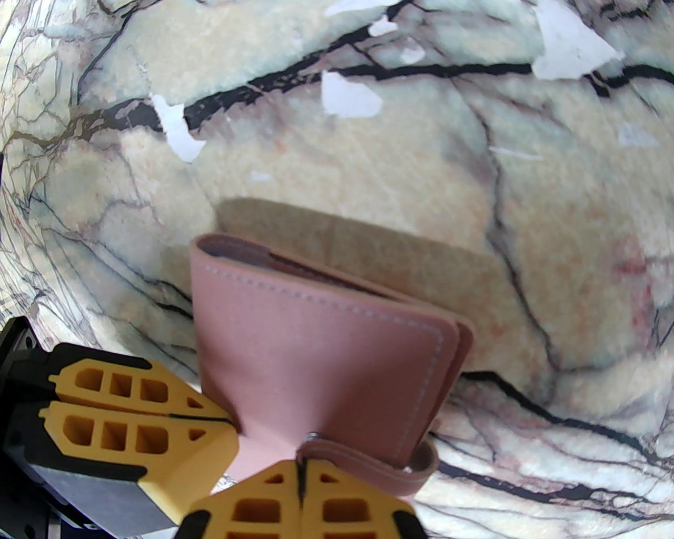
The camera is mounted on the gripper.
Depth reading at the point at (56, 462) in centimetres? 6.5 centimeters
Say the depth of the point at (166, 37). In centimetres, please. 8.9 centimeters
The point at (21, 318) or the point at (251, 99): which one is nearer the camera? The point at (251, 99)
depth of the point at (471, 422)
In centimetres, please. 8.6 centimeters
